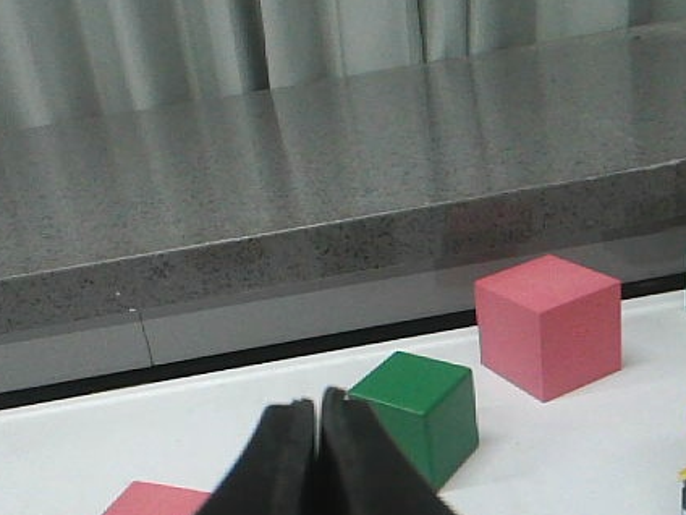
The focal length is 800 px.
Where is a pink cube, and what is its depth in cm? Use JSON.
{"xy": [546, 310], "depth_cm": 44.5}
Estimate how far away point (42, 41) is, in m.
1.015
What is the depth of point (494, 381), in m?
0.494
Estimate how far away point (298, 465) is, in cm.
9.2
